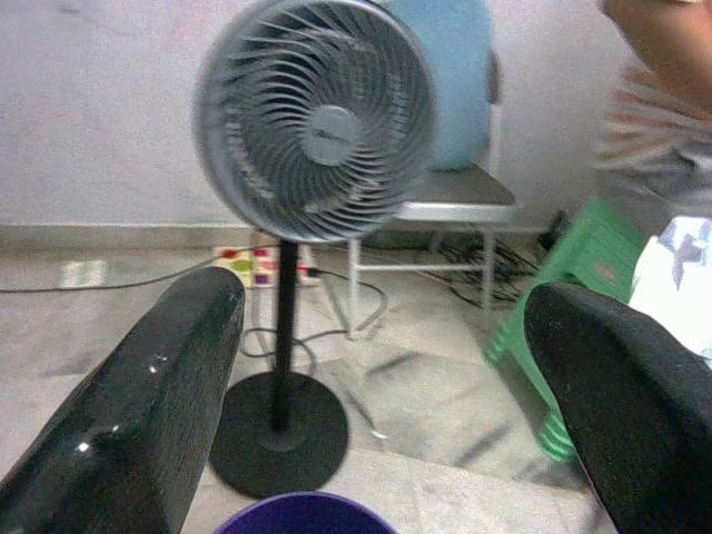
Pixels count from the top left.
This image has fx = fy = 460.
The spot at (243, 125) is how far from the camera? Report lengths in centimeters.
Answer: The spot at (243, 125) sits about 45.8 cm away.
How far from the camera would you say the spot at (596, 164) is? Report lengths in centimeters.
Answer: Approximately 84.5 cm.
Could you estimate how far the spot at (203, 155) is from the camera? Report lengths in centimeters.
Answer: I'd say 45.7 cm.
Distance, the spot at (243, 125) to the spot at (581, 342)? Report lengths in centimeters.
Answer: I get 43.8 cm.
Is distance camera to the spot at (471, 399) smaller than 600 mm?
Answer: no
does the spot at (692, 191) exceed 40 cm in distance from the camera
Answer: yes
